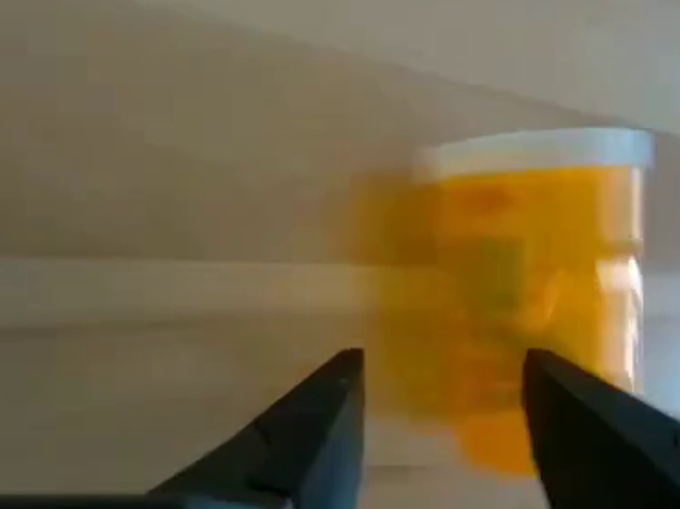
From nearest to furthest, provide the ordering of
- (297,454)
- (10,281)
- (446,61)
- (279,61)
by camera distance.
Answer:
1. (297,454)
2. (10,281)
3. (279,61)
4. (446,61)

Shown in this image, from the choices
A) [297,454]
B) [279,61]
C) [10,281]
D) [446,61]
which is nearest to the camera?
[297,454]

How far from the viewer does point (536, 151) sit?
0.121 m

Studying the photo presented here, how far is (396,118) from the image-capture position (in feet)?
0.513

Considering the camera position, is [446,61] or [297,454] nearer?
[297,454]

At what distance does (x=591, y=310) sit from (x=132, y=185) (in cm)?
9.5

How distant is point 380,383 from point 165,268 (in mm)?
60

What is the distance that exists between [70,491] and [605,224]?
11.5cm

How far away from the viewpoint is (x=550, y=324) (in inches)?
4.67

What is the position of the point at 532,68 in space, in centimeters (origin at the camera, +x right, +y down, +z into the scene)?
(6.0, -5.8, 18.3)

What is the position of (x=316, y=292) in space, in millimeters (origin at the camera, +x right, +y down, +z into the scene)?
(-5, 9, 141)

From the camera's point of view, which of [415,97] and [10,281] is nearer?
[10,281]

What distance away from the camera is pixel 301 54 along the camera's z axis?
0.465ft

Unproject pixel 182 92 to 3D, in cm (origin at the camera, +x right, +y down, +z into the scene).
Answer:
(-3.2, -3.3, 12.6)

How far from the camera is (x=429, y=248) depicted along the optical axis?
0.157 m

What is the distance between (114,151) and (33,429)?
2.09 inches

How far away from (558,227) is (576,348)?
0.025 metres

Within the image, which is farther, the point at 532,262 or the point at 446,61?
the point at 446,61

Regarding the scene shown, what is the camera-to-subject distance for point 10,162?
0.108 m

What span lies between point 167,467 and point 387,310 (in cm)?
6.2

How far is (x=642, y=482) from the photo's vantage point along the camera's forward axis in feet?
0.200

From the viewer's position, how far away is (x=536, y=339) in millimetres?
120

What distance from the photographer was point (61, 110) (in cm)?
11.3
